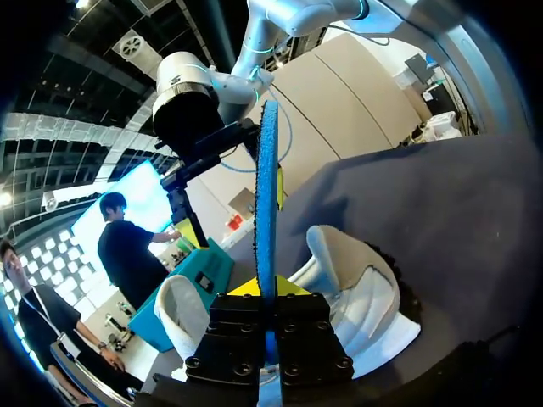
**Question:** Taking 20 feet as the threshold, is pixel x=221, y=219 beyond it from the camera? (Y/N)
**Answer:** N

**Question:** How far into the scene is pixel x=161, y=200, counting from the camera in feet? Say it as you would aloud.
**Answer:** Five feet

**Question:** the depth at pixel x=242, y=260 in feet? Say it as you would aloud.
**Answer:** Two feet

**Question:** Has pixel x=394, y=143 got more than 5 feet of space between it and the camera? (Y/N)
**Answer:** Y

